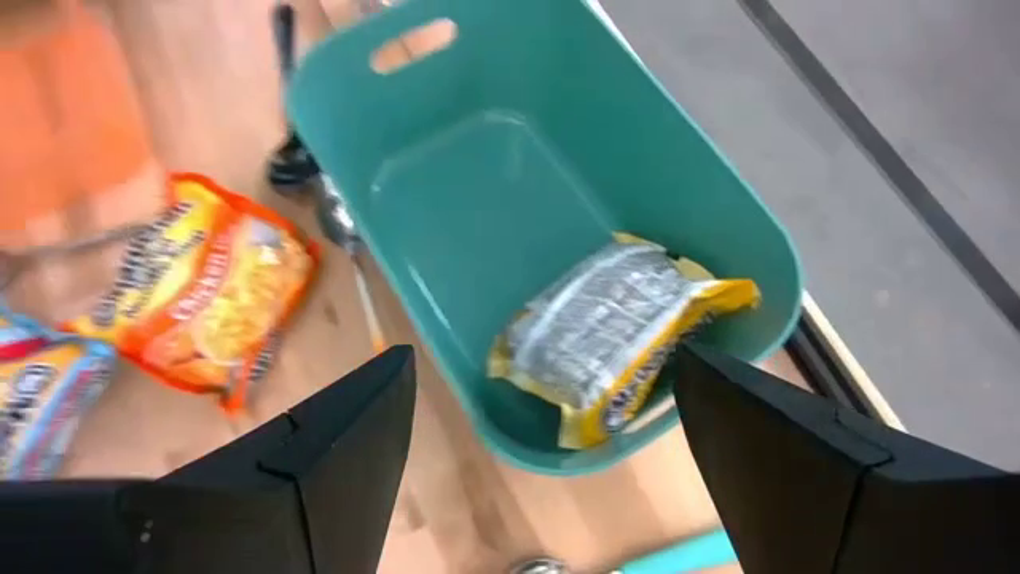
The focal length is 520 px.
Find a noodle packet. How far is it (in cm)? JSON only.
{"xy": [614, 334], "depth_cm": 28.7}
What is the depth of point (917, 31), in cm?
161.9
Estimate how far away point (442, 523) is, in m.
0.322
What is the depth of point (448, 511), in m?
0.325
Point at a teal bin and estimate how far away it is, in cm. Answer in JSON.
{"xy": [477, 176], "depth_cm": 40.3}
